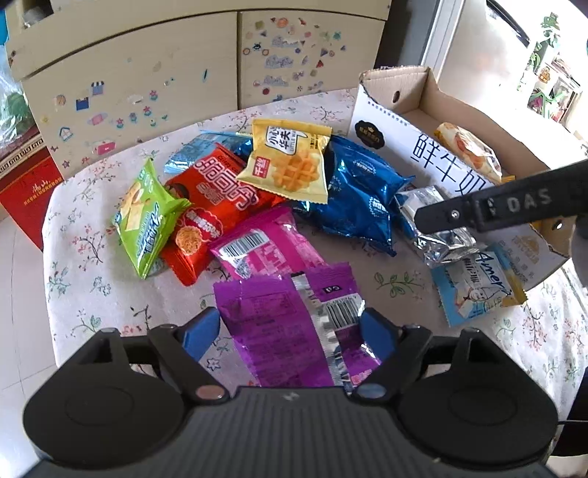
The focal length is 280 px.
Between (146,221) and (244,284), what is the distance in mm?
104

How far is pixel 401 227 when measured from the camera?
227 mm

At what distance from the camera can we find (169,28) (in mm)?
208

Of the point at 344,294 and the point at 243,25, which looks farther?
the point at 243,25

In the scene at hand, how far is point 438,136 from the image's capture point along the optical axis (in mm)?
306

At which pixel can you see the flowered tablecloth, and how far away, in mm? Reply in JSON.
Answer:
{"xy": [92, 235], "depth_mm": 209}

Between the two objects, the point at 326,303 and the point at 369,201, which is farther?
the point at 369,201

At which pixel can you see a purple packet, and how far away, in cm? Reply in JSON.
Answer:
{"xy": [279, 324], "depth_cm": 11.7}

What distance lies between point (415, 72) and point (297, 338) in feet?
1.28

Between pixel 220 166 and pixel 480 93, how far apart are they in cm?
65.1

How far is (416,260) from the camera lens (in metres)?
0.22

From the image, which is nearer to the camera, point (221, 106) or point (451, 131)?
point (451, 131)

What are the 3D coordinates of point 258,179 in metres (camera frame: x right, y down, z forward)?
(-0.023, -0.048, 0.192)

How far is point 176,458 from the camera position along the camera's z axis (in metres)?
0.04

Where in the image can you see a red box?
[26, 195]

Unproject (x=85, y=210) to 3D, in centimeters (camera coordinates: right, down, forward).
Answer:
(-21.6, -3.8, 22.7)

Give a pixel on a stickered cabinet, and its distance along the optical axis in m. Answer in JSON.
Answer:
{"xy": [147, 74], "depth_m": 0.237}

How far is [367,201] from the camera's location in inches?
7.97

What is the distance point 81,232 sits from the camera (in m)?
0.21

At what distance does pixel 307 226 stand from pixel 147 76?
0.25 metres

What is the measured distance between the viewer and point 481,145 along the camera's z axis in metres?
0.25

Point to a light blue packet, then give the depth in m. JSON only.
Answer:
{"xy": [474, 287], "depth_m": 0.190}
